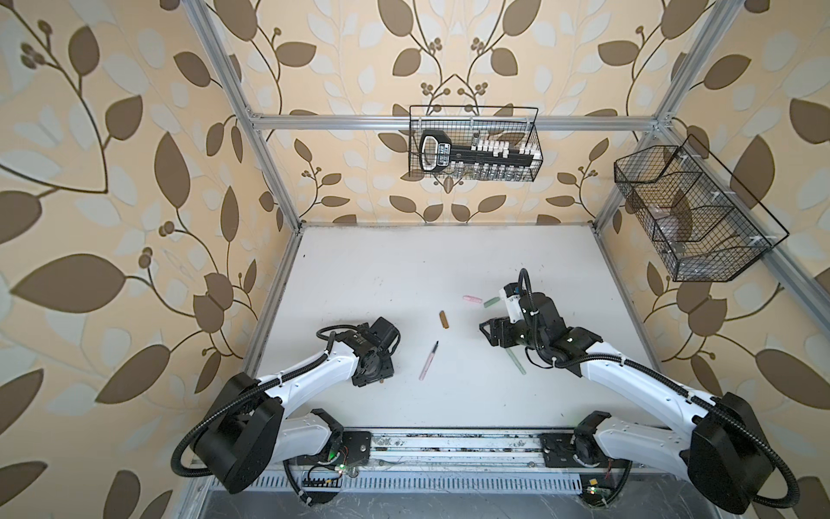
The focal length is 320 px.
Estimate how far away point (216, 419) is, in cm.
39.9
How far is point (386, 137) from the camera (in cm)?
98.6
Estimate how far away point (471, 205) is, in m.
1.196
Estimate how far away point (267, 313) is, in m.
1.044
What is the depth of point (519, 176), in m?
0.896
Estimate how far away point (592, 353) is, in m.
0.560
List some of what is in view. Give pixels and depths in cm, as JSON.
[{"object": "brown pen cap", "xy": [445, 322], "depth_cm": 96.4}, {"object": "aluminium base rail", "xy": [402, 461], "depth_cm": 73.8}, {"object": "rear wire basket black", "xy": [448, 142], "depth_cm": 82.7}, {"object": "black socket holder tool", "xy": [480, 159], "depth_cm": 85.5}, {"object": "side wire basket black", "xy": [667, 188], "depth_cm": 87.0}, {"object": "pink fountain pen", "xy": [428, 363], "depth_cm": 88.3}]
